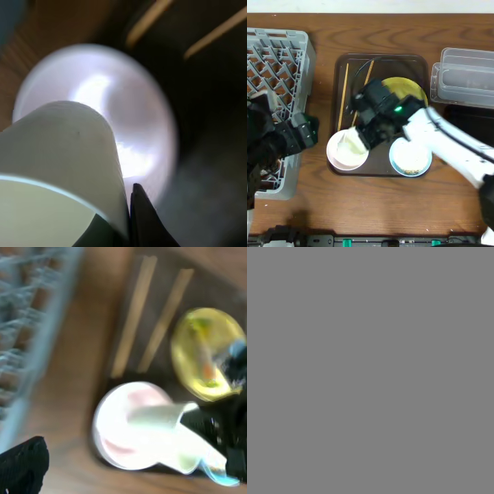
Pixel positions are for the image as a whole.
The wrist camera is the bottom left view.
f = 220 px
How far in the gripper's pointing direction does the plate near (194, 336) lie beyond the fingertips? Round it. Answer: Something like 34 cm.
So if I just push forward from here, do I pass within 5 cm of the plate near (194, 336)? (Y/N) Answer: N
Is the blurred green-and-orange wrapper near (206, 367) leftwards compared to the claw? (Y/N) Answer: N
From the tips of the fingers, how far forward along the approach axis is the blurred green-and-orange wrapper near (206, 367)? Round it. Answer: The blurred green-and-orange wrapper near (206, 367): 32 cm.
